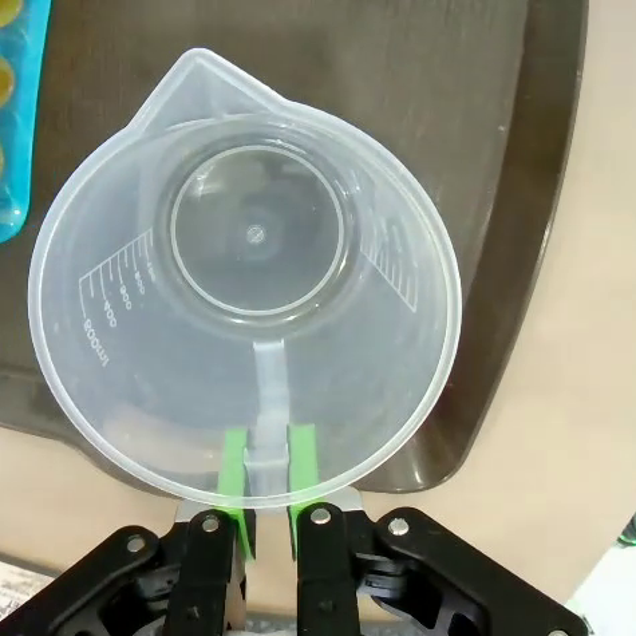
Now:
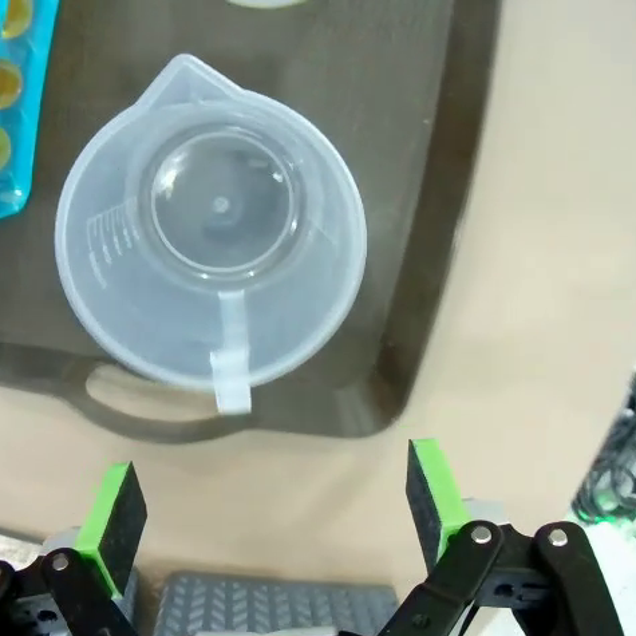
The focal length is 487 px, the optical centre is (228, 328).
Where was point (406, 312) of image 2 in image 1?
[470, 352]
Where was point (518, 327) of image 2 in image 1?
[586, 363]
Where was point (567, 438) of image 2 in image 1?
[621, 474]
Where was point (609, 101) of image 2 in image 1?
out of view
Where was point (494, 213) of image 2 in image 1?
[571, 237]
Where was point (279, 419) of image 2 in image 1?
hidden
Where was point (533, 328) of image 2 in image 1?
[601, 364]
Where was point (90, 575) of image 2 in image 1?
on the gripper
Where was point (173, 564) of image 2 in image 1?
hidden
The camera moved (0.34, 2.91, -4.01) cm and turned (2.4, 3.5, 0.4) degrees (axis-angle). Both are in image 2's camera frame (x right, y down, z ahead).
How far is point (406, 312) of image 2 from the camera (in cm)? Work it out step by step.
Match in image 1: (470, 352)
Lens distortion: too large to triangulate
Depth by eye: about 26.1 cm
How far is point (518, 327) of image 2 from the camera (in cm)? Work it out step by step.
Match in image 1: (586, 363)
Lens distortion: too large to triangulate
Depth by eye: about 27.7 cm
